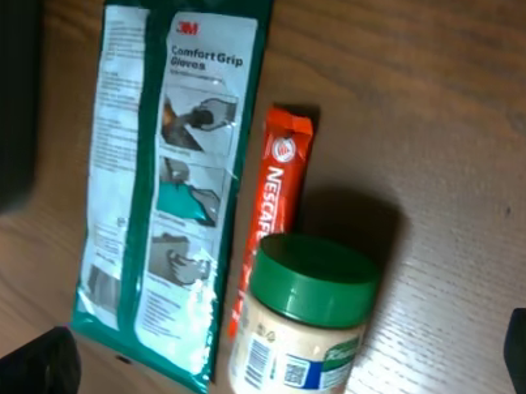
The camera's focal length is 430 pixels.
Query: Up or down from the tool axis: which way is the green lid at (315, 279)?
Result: down
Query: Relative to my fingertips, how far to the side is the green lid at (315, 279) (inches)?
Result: 0.6in to the right
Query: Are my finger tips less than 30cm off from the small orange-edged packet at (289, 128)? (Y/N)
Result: Y
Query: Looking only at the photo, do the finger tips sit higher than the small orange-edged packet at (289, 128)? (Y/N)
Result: N
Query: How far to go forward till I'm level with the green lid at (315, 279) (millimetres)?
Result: 90mm
